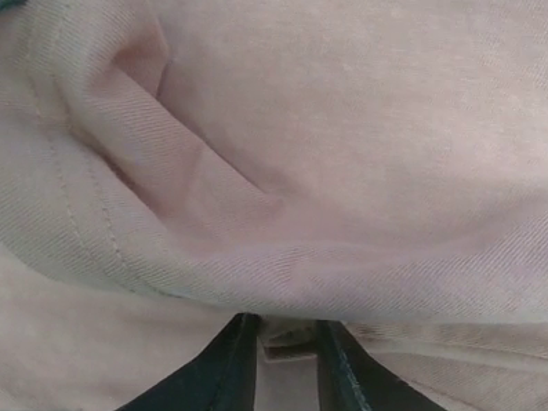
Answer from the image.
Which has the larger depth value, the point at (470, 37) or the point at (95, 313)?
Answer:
the point at (95, 313)
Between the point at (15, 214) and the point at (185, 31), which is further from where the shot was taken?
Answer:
the point at (185, 31)
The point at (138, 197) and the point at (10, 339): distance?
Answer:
9.0 cm
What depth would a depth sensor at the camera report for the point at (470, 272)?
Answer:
10.7 cm
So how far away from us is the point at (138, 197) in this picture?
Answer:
11.9 cm
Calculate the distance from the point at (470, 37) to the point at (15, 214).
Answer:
11.3 cm
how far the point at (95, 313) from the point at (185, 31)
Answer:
8.7 cm
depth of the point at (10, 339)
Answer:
17.3 cm
